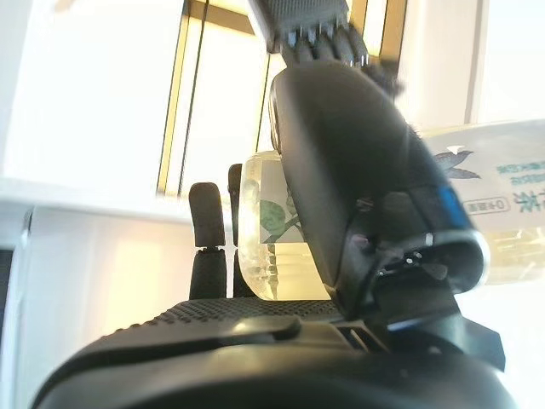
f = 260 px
How far back from the lens is the spot at pixel (x=207, y=228)? Roughly is fine.
The camera is separated from the spot at pixel (x=207, y=228) by 12 cm.
How far back from the lens is the spot at pixel (x=178, y=228)? Roughly is fine.
The camera is separated from the spot at pixel (x=178, y=228) by 28 cm.
How far back from the lens is the spot at pixel (x=95, y=332)? Roughly is fine.
The camera is separated from the spot at pixel (x=95, y=332) by 29 cm.
How far back from the lens is the spot at pixel (x=184, y=256)? Roughly is fine.
The camera is separated from the spot at pixel (x=184, y=256) by 29 cm.
How far back from the lens is the spot at pixel (x=96, y=330)? Roughly is fine.
The camera is separated from the spot at pixel (x=96, y=330) by 29 cm.
Determine the distance from the spot at pixel (x=96, y=330) to the spot at pixel (x=207, y=228). Roughly is fine.
A string stretched from the spot at pixel (x=96, y=330) to the spot at pixel (x=207, y=228) would measure 26 cm.
Let me check the distance from the spot at pixel (x=178, y=228) to the spot at pixel (x=95, y=332). Roughly is fine.
Measured point to point, the spot at pixel (x=178, y=228) and the spot at pixel (x=95, y=332) are 15 cm apart.
